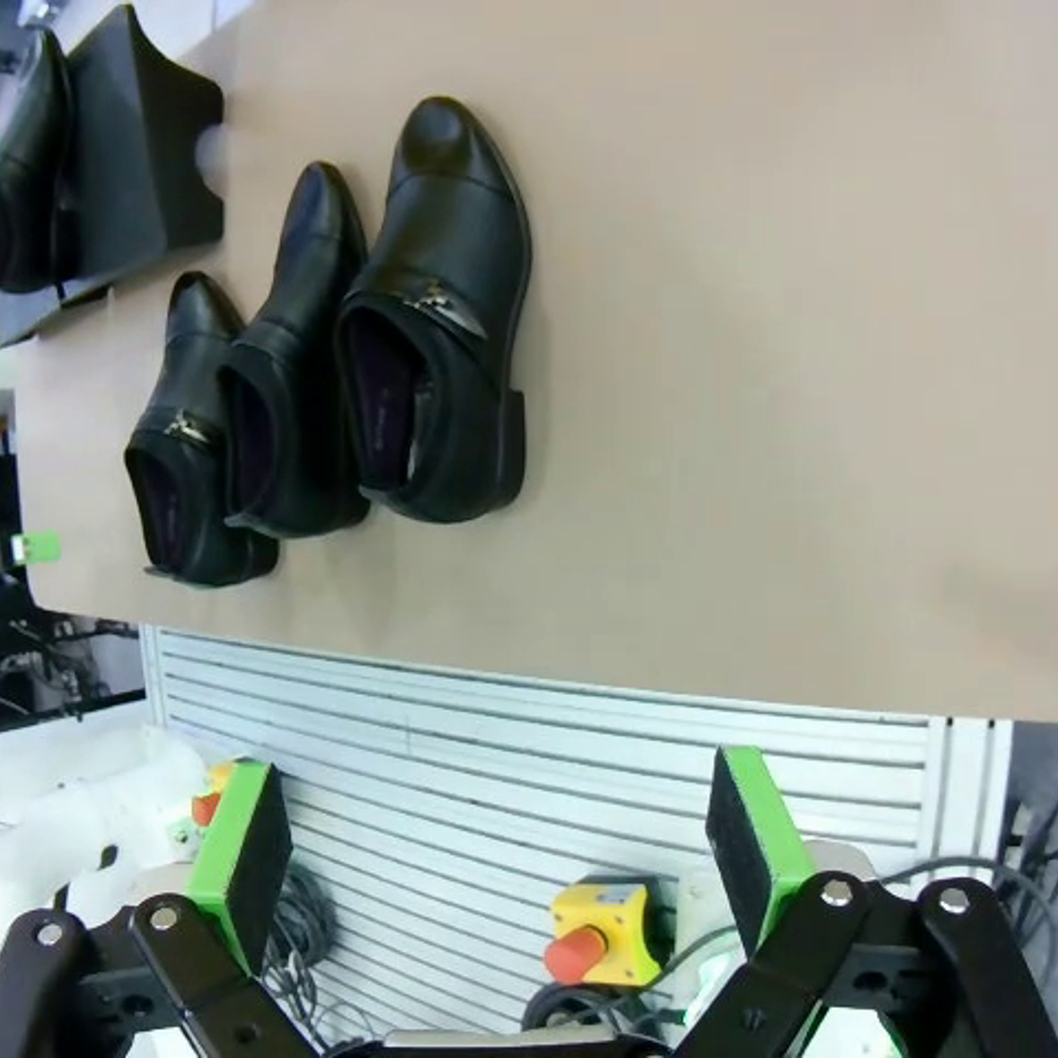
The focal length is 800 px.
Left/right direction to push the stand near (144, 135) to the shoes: right.
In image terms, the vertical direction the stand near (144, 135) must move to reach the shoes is down.
